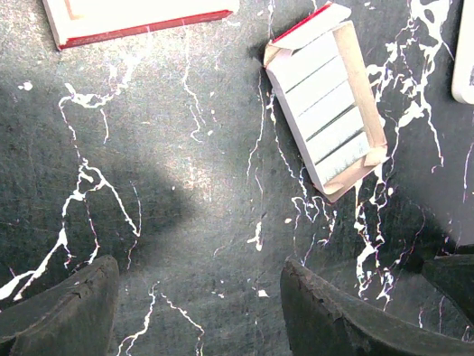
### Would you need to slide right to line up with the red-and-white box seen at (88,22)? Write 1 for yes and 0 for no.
0

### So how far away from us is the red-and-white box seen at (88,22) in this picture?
0.129 m.

